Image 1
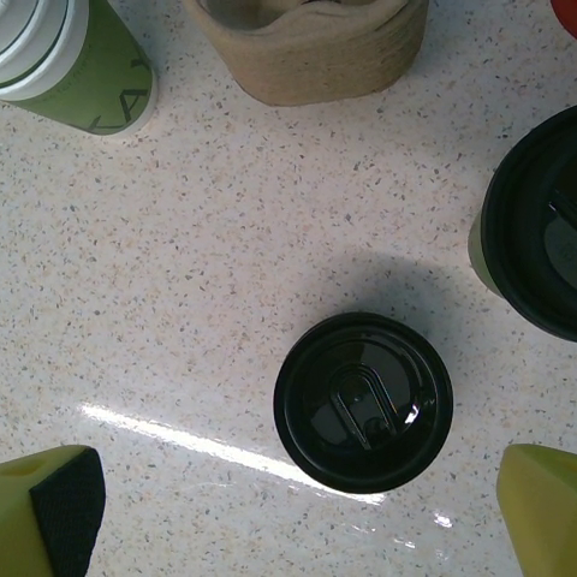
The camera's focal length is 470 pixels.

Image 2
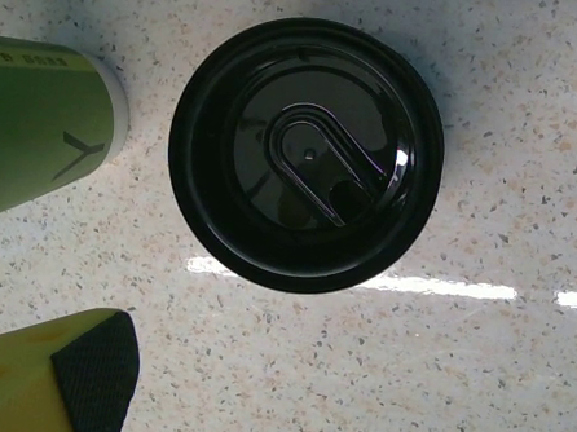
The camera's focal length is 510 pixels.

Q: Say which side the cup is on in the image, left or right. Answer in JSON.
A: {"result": "left"}
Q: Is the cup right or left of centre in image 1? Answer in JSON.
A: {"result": "left"}
